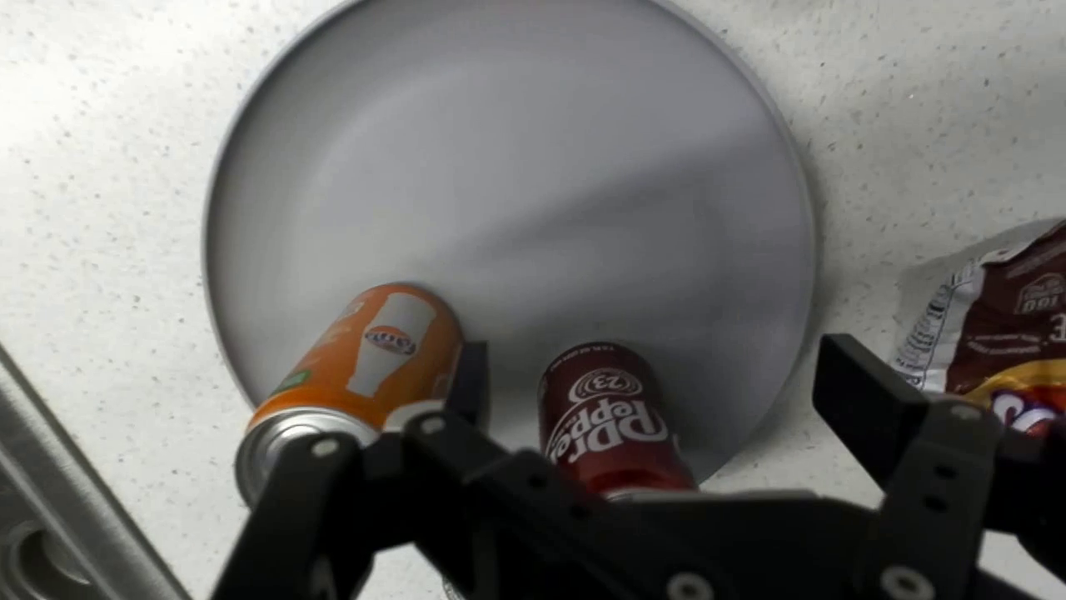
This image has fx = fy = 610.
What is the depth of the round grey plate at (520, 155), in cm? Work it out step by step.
Real span ~ 25.5 cm
Edges: (218, 165), (814, 261)
Apparent span = sqrt((814 - 218)**2 + (261 - 165)**2) = 604 px
Distance from the camera = focal length * real span / apparent span = 610 * 25.5 / 604 = 25.8 cm
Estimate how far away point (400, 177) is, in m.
0.261
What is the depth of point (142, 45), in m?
0.246
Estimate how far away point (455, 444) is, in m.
0.107
